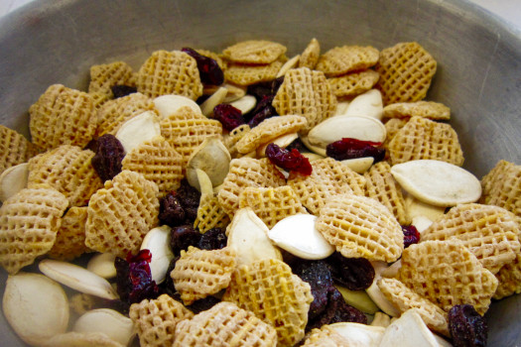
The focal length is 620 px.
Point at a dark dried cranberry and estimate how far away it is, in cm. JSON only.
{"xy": [316, 284], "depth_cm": 14.0}
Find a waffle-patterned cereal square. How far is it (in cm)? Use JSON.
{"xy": [63, 118], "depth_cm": 16.5}
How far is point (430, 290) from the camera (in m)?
0.140
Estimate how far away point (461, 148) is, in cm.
17.3
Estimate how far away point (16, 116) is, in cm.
16.4
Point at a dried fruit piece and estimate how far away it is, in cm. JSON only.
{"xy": [354, 150], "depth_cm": 16.8}
